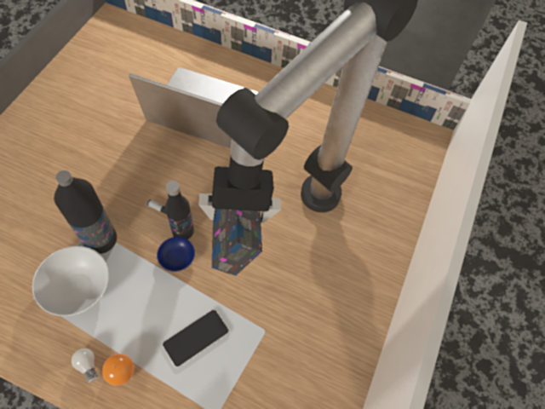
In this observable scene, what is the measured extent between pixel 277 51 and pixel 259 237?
31.52 inches

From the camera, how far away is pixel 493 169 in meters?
2.597

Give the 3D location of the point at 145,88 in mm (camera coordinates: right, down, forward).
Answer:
(-343, -314, 1337)

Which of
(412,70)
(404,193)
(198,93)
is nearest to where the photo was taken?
(404,193)

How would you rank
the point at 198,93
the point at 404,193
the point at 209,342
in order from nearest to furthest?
the point at 209,342 < the point at 404,193 < the point at 198,93

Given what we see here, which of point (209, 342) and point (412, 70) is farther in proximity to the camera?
point (412, 70)

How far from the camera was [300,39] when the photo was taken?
5.034 feet

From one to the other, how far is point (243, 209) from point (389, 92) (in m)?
0.778

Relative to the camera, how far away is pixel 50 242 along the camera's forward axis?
1.300 m

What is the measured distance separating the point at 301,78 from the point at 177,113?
0.651 meters

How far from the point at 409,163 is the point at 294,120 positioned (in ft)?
1.221

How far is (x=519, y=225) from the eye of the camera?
244.1 centimetres

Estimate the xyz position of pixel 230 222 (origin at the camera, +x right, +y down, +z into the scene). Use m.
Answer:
(-0.088, 0.038, 1.037)

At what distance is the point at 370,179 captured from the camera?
4.751 feet

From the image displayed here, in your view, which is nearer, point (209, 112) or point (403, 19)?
point (403, 19)

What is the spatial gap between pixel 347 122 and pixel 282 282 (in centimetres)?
45.1

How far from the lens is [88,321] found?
120.5 cm

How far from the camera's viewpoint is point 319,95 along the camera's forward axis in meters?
1.593

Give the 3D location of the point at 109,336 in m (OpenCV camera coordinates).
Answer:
(-0.392, 0.316, 1.191)

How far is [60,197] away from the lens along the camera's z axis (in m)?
1.070

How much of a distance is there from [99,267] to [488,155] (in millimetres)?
942

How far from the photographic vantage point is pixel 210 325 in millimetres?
1208
